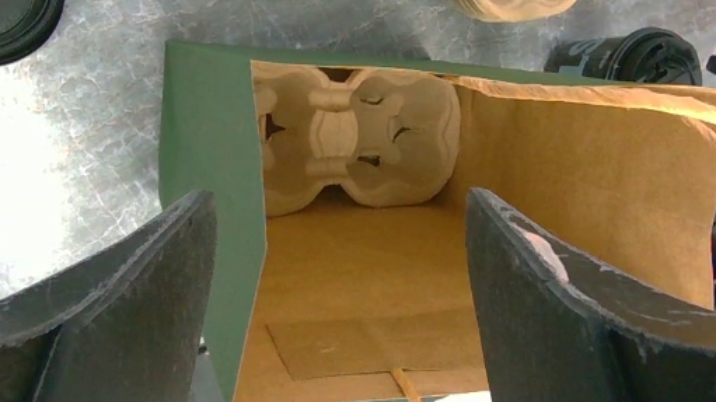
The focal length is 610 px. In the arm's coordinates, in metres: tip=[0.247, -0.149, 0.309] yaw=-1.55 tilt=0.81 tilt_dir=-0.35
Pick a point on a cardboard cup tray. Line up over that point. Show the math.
Cardboard cup tray: pixel (359, 139)
Spot straight below the gripper: (187, 97)
Error right in the picture: about 0.119 m
Error up in the picture: about -0.033 m
Picture right, in the arm's axes = (cos(yaw), sin(yaw)) = (cos(-1.55), sin(-1.55)) = (0.021, -1.000)
Picture up, in the arm's axes = (-sin(yaw), cos(yaw)) = (1.000, 0.021)
Move = error right * picture right + error up * picture up = 0.119 * (0.021, -1.000) + (-0.033) * (1.000, 0.021) = (-0.031, -0.120) m
Goal = tip + move = (0.247, -0.149) + (-0.031, -0.120) = (0.216, -0.269) m
Length of the move = sqrt((-0.031)^2 + (-0.120)^2) = 0.124 m
Lined up to begin with (within 0.02 m)? 0.124 >= 0.02, so no
